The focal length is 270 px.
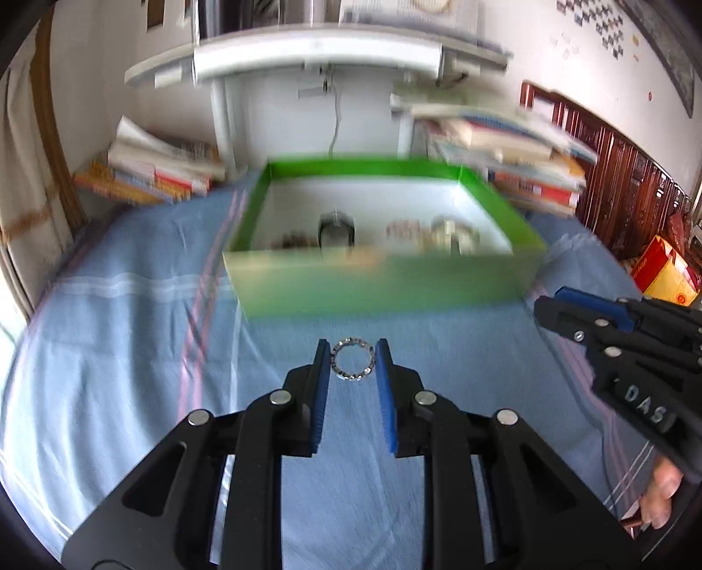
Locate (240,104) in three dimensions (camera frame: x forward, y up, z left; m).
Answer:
(0.421, 0.345, 0.219)

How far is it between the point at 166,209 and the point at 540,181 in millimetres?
621

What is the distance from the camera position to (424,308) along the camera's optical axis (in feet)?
0.763

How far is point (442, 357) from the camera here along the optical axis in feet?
0.677

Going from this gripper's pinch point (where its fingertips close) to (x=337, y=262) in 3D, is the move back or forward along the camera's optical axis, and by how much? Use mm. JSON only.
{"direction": "forward", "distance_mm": 52}

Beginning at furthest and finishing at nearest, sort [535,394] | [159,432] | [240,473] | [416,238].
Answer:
[416,238] > [535,394] > [159,432] > [240,473]

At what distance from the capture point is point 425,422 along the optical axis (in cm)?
6.9

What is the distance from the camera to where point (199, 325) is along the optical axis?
21.8 cm

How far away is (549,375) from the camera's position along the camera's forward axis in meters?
0.186

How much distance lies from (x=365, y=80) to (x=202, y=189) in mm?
367

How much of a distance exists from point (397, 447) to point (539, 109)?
80.7cm

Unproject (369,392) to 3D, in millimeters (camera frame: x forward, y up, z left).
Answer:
(185, -84, -13)

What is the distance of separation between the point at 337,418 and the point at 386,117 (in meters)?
0.545

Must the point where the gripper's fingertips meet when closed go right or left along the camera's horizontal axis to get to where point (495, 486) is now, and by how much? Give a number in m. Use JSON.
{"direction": "right", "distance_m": 0.036}

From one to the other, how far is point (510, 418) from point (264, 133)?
1.907 feet

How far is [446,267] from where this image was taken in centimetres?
19.6

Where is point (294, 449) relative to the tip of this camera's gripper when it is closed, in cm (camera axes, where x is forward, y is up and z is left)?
(-6.7, -1.3, 1.6)

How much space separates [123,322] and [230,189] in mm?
274

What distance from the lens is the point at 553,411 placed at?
16.0 centimetres

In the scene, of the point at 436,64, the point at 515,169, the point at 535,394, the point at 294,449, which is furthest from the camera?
the point at 515,169

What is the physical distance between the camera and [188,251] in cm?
29.2

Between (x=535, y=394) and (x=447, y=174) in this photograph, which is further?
(x=447, y=174)

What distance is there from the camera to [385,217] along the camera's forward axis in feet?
1.110

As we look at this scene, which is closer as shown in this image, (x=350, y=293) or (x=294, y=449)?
(x=294, y=449)

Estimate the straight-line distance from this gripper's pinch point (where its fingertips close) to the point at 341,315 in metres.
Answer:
0.098

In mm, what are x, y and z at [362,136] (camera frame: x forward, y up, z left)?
(517, 300, -25)
